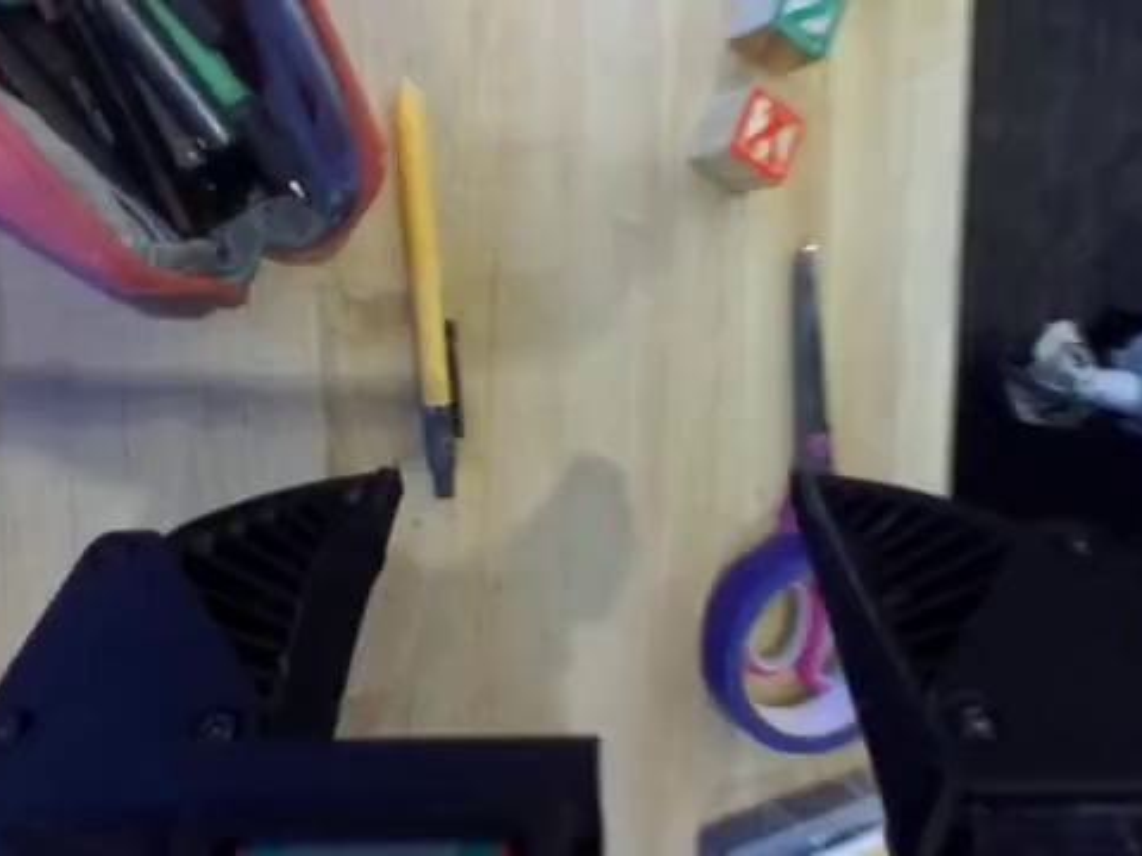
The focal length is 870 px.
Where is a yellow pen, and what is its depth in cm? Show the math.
Location: (417, 186)
Opposite edges: (406, 81), (448, 495)
Size in the image = sqrt((448 - 406)^2 + (495 - 81)^2) = 416 px
Physical size: about 14.8 cm
Depth = focal length * physical size / size in the image = 870 * 14.8 / 416 = 31.0 cm
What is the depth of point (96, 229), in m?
0.202
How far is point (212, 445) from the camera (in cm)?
29.0
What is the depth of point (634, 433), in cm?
36.4
